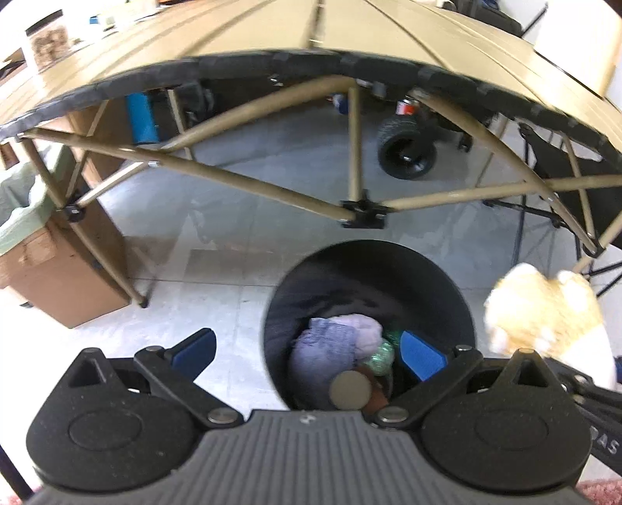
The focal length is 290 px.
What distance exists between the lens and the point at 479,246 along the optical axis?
664 mm

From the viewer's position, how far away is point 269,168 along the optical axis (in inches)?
31.25

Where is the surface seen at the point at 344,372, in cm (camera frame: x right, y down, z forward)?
(5.1, 16.7, 40.5)

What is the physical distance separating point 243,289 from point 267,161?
1.372ft

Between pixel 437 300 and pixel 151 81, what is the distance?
0.340m

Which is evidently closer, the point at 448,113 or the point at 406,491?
the point at 406,491

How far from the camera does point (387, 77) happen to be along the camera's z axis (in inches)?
3.91

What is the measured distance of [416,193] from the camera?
0.754m

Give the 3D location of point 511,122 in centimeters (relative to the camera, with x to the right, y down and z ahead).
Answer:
(101.0, -68.5, 107.4)

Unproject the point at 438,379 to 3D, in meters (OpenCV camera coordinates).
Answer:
(0.038, 0.035, 0.074)

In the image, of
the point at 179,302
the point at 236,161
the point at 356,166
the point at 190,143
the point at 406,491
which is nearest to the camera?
the point at 406,491

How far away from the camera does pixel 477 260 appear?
0.640 meters

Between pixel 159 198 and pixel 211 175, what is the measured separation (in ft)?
1.959

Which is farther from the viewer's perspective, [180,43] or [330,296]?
[330,296]

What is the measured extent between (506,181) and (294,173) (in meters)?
0.731

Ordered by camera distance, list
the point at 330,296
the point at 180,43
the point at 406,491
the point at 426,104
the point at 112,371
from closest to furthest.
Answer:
the point at 406,491, the point at 112,371, the point at 180,43, the point at 426,104, the point at 330,296

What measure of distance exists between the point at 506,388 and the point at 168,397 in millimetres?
93

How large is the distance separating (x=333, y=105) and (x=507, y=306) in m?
1.067

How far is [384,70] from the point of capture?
97mm

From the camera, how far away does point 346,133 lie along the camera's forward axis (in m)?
0.904

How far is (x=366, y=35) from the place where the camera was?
0.390 ft

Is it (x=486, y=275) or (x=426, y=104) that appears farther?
(x=486, y=275)

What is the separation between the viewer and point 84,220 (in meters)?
0.430
